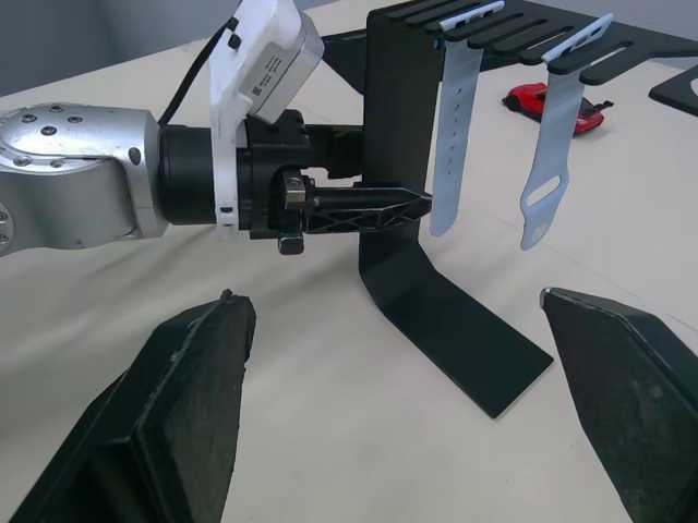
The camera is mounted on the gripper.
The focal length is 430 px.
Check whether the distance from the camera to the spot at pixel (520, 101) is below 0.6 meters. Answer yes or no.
yes
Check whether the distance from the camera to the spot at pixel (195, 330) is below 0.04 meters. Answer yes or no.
no
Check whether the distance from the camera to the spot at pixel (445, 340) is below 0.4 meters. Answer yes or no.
yes
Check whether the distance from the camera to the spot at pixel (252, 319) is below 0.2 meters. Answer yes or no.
yes
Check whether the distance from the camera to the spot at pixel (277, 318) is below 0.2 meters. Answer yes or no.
no
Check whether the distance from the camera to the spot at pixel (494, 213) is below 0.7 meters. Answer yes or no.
yes
